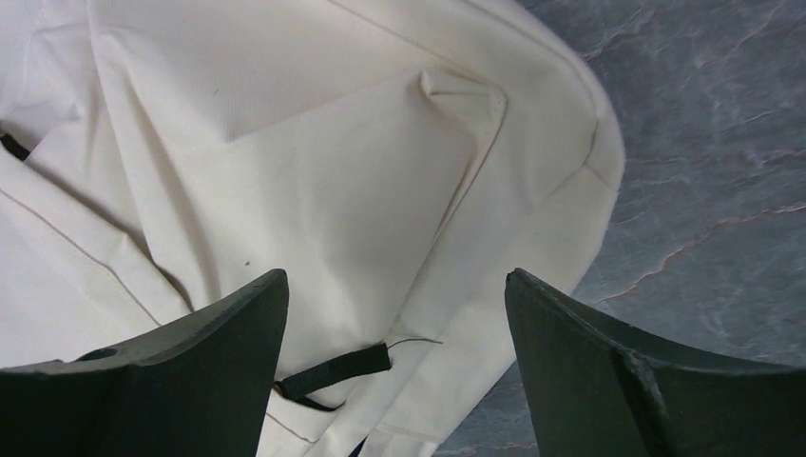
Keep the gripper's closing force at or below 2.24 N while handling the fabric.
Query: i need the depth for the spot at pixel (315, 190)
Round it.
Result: About 16 cm.
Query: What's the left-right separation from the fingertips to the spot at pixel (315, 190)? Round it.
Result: Left by 3 cm.
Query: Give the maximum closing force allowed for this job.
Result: 2.24 N
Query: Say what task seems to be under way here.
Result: The gripper seems to be handling or getting ready to handle a piece of pale fabric lying on a dark surface.
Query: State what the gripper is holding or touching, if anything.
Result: The gripper's fingers are open with nothing clearly held between them, though they are over or near the pale fabric.
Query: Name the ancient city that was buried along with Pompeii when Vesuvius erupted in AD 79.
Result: Herculaneum
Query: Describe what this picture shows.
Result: A crumpled off-white cloth item with seams and a black strip lies on a dark, veined surface, with two dark gripper fingers in the foreground.
